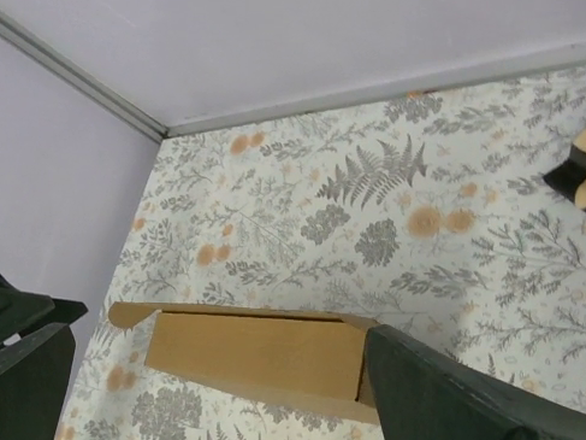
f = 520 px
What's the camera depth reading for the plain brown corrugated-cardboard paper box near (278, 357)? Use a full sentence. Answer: The depth at the plain brown corrugated-cardboard paper box is 0.444 metres.
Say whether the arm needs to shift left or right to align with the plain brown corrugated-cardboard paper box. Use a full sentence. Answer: Relative to the end effector, the plain brown corrugated-cardboard paper box falls on the right.
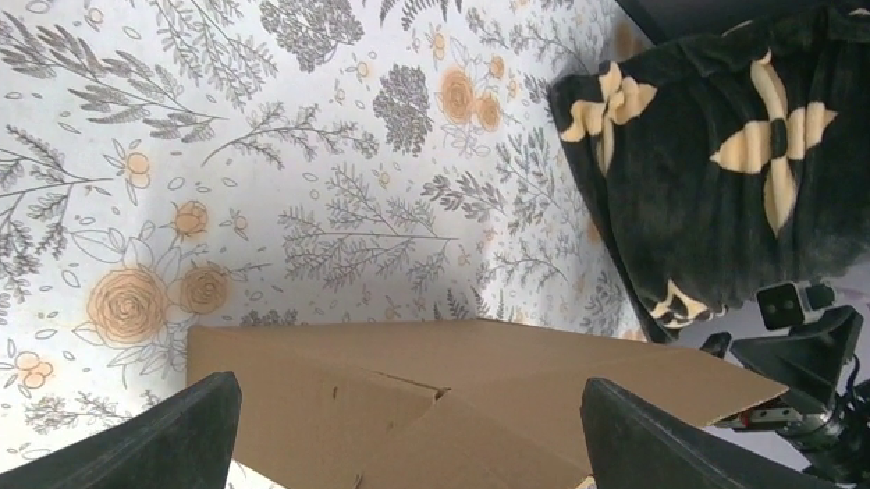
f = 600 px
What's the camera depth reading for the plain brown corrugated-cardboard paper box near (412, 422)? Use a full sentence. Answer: The depth at the plain brown corrugated-cardboard paper box is 0.197 metres.
